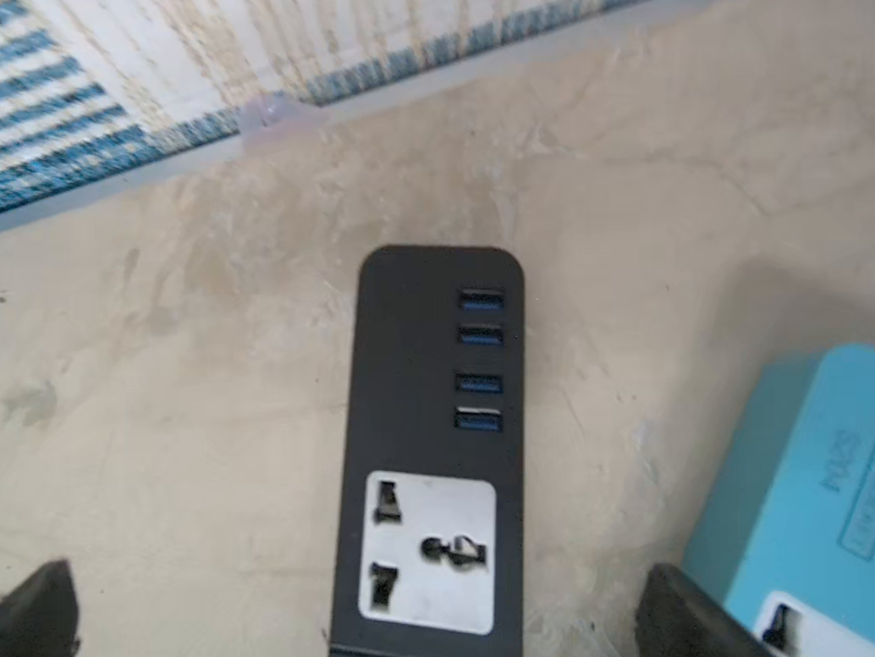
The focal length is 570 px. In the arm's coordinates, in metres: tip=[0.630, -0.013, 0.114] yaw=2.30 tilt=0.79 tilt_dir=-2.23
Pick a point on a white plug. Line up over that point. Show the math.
White plug: pixel (427, 575)
Spot straight below the gripper: (405, 560)
Gap right in the picture ≈ 0.005 m
Gap up in the picture ≈ -0.003 m
Picture right, in the arm's axes = (cos(yaw), sin(yaw)) = (cos(2.30), sin(2.30)) = (-0.666, 0.746)
Picture up, in the arm's axes = (-sin(yaw), cos(yaw)) = (-0.746, -0.666)
Move = gap right × picture right + gap up × picture up = 0.005 × (-0.666, 0.746) + (-0.003) × (-0.746, -0.666) = (-0.001, 0.006) m
Target = tip + move = (0.630, -0.013) + (-0.001, 0.006) = (0.629, -0.007) m
Distance to move = √((-0.001)² + 0.006²) = 0.006 m
Lined up before the move (within 0.02 m)? 0.006 < 0.02, so yes
